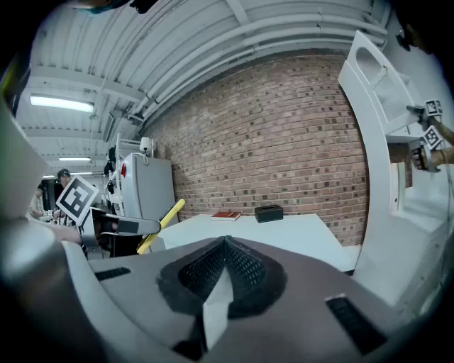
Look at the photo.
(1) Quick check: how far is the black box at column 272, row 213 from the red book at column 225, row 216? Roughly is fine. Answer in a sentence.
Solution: They're about 400 mm apart.
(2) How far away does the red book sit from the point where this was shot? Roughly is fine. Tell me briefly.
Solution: Close to 936 mm.
